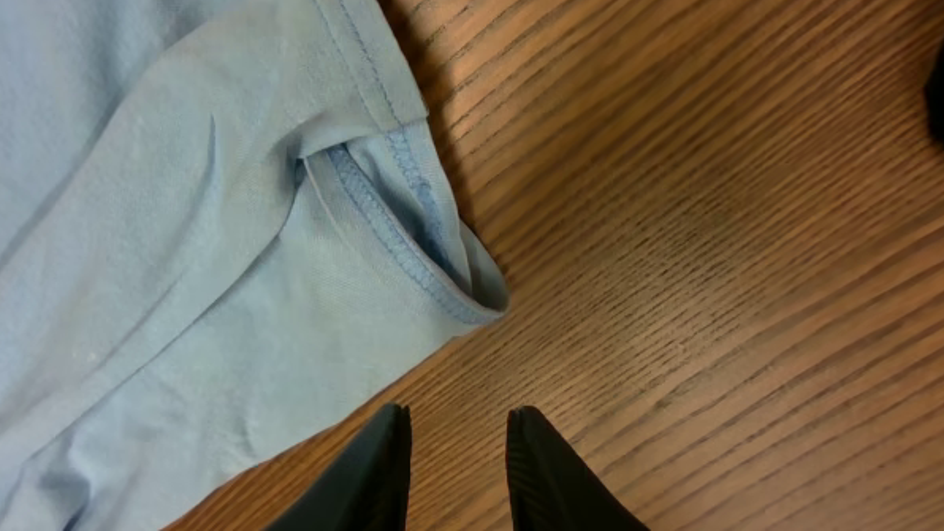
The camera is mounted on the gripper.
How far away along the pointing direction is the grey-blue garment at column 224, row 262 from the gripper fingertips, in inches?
4.0 in more.
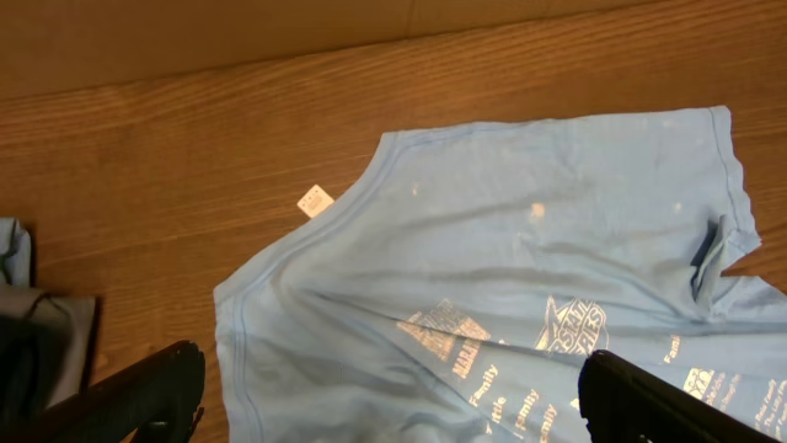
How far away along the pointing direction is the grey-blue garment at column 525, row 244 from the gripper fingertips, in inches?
9.9 in more.
